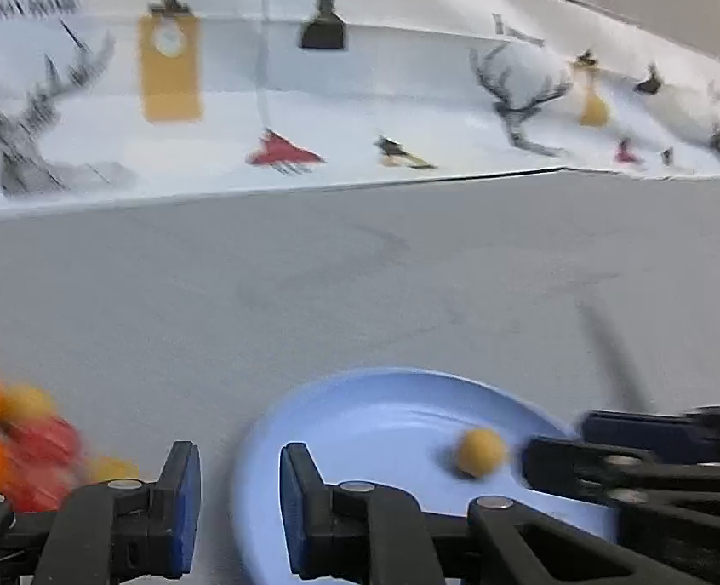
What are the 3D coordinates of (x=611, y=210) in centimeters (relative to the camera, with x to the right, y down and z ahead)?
(30.8, -9.8, 72.4)

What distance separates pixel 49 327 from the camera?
34.8 cm

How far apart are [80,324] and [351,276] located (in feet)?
0.661

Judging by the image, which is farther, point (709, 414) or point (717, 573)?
point (709, 414)

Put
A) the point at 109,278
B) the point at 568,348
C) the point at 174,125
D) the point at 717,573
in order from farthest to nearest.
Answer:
the point at 174,125 → the point at 568,348 → the point at 109,278 → the point at 717,573

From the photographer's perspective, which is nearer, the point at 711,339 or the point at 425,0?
the point at 711,339

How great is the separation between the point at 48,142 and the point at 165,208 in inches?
5.62

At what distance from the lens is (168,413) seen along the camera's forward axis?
1.048ft

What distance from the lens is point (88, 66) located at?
21.20 inches

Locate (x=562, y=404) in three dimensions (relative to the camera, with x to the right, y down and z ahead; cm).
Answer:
(13.6, 7.2, 40.1)

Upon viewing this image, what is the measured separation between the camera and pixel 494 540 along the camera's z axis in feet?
0.282

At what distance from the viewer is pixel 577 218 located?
2.214 feet

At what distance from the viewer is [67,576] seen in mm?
67

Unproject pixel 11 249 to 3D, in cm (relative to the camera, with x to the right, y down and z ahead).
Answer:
(-24.6, -3.2, 40.2)

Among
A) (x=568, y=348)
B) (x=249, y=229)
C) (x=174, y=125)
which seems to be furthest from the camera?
(x=174, y=125)

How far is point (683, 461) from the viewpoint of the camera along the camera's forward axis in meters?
0.204

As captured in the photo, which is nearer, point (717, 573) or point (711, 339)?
point (717, 573)

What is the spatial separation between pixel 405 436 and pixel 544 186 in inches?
19.24

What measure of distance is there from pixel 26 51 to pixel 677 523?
59.8 cm

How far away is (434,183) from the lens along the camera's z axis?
2.156 ft

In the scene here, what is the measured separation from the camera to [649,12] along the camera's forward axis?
35.90 inches

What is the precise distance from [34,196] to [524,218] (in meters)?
0.468

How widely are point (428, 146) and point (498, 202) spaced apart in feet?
0.401
